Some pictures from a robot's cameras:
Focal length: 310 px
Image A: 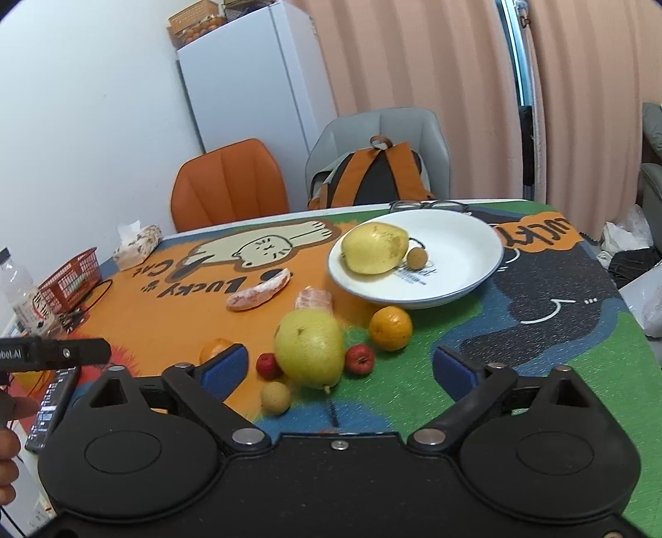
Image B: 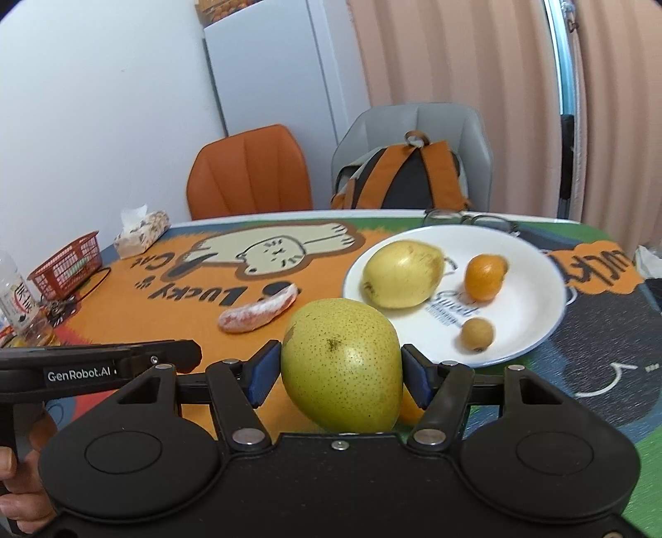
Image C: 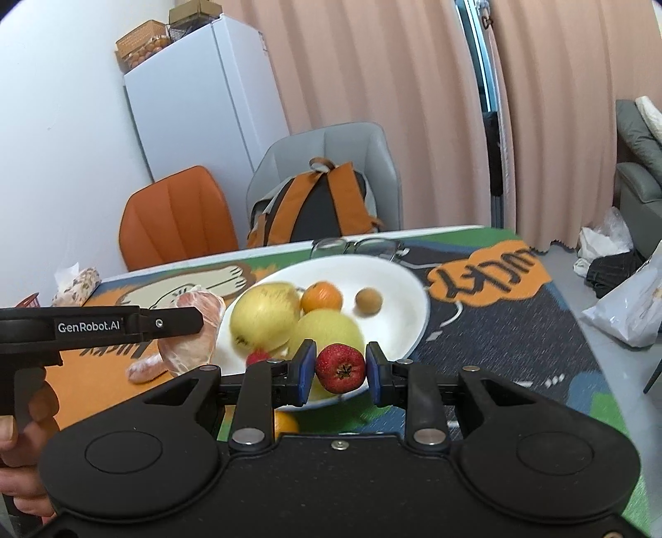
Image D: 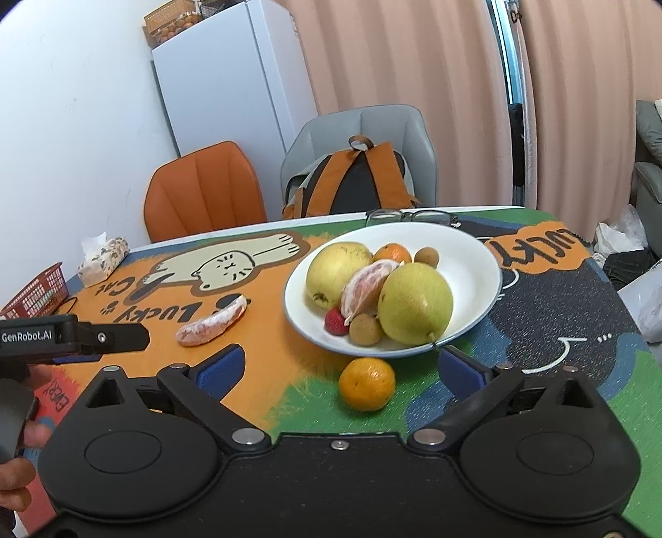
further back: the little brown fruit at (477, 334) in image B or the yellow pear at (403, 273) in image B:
The yellow pear
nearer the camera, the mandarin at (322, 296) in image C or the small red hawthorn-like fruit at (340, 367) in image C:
The small red hawthorn-like fruit
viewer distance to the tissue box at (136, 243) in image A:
63.4 centimeters
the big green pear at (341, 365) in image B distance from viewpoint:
11.2 centimeters
